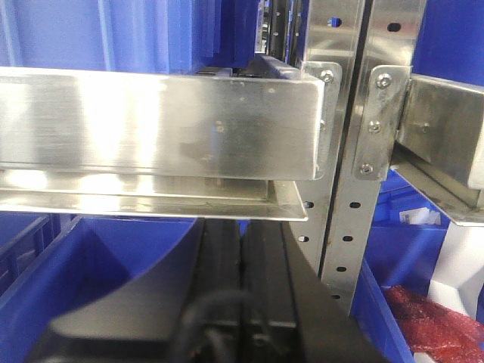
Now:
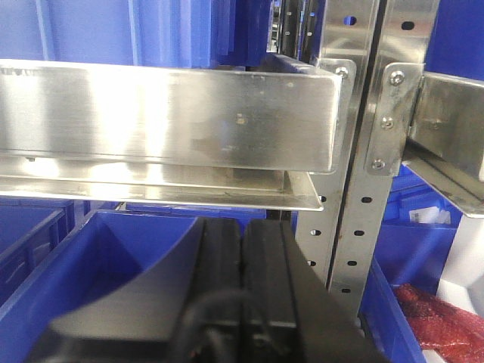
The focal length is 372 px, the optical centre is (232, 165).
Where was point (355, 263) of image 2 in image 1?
[345, 269]
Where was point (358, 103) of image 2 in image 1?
[345, 107]
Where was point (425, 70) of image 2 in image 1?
[412, 73]
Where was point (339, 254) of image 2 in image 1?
[328, 260]
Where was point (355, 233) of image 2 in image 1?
[343, 239]
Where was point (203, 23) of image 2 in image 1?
[182, 25]
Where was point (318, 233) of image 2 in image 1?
[306, 239]
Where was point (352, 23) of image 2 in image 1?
[337, 25]
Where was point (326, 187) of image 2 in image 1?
[313, 193]
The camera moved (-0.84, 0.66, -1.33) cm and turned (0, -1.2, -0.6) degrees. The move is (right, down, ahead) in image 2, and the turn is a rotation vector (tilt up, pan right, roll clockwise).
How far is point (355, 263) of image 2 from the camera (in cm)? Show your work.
Match in image 1: (345, 269)
Lens distortion: small
With the camera's turn undone = (345, 269) rotated by (0, 1.2, 0.6) degrees = (352, 271)
Parallax in y = 271 - 263 = 8 px, too small to triangulate
Estimated depth ≈ 48.2 cm
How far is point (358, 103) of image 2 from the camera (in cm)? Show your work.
Match in image 1: (345, 107)
Lens distortion: small
With the camera's turn undone = (345, 107) rotated by (0, 1.2, 0.6) degrees = (354, 108)
Parallax in y = 108 - 103 = 5 px, too small to triangulate
Estimated depth ≈ 39.3 cm
